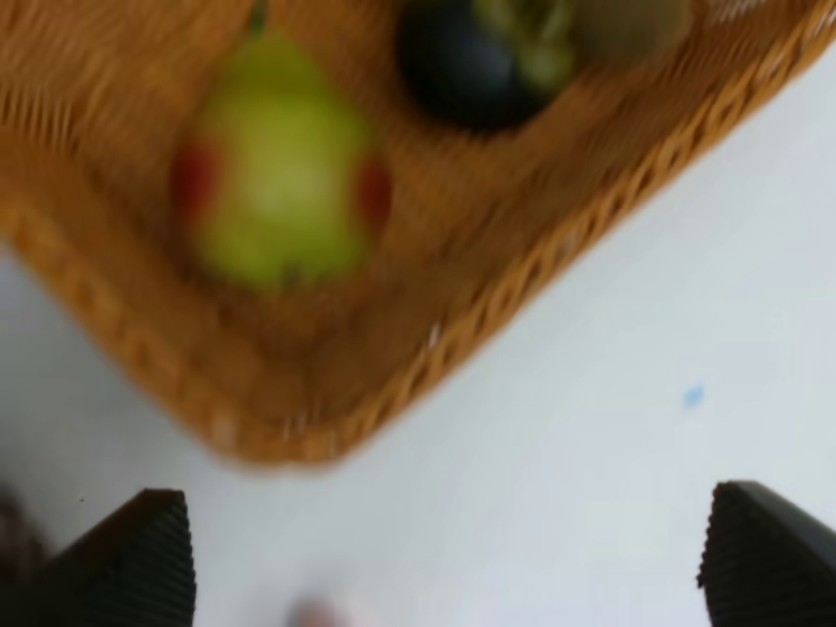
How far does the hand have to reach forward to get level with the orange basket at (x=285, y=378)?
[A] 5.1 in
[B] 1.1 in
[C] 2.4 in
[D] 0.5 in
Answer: [A] 5.1 in
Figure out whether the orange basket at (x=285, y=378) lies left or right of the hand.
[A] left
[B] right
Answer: [A] left
